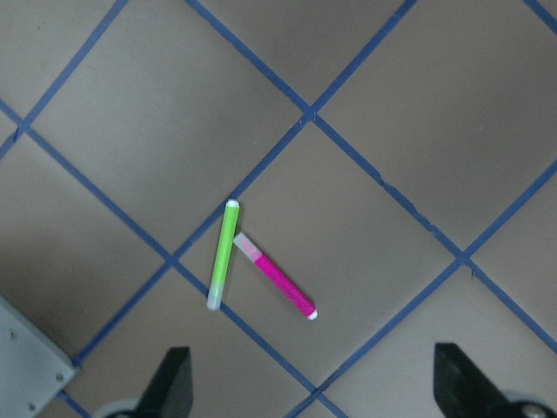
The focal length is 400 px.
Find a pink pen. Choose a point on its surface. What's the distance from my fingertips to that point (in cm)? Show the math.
Where the fingertips would meet: pixel (310, 354), depth ~ 16.0 cm
Pink pen: pixel (279, 279), depth ~ 47.0 cm
Ahead = object depth - fingertip depth = 47.0 - 16.0 = 31.0 cm
Right of the fingertips ~ -1.2 cm
Down from the fingertips ~ 2.4 cm
Straight-line distance = sqrt(ahead**2 + right**2 + down**2) = sqrt(31.0**2 + (-1.2)**2 + 2.4**2) = 31.1 cm
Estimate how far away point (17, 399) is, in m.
0.514
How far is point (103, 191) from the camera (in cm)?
48.2
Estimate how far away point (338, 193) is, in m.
0.462
